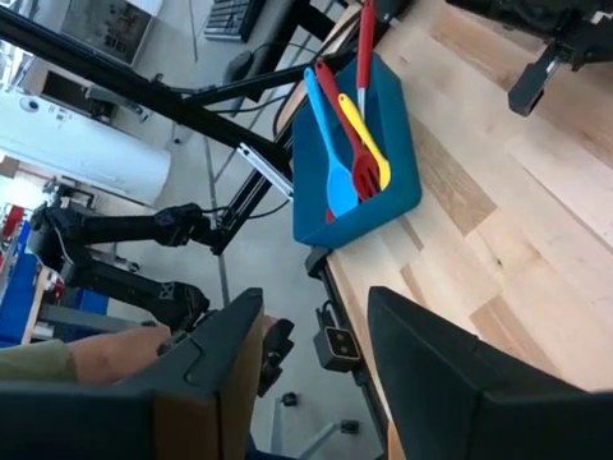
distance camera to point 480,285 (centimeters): 42.6
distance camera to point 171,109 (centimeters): 68.6
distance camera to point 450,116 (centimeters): 52.8
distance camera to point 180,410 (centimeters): 4.2
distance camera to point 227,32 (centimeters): 114.0
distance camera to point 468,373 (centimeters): 6.4
